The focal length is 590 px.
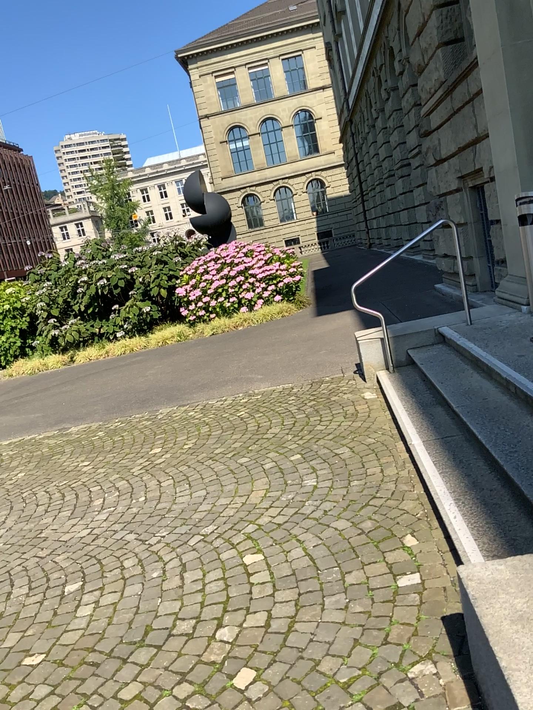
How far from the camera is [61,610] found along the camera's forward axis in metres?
2.85

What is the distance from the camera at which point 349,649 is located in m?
2.17

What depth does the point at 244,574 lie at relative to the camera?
285 centimetres

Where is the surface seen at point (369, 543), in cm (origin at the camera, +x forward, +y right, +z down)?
(288, 51, 95)

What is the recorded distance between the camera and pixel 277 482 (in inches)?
152

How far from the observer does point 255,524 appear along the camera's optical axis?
3.35 metres

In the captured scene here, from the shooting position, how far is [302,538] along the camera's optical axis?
3.08 metres

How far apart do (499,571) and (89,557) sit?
7.66 feet

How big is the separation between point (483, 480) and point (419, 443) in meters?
0.78

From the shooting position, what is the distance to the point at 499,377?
13.1ft

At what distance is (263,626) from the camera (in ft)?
7.91

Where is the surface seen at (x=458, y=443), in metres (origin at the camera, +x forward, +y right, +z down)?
(3.57, 1.16, 0.58)

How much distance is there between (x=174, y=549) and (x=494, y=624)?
204 centimetres

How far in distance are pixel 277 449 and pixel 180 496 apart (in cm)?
89

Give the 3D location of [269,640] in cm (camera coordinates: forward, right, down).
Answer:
(232, 2, 115)

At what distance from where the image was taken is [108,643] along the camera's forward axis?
2.52 metres
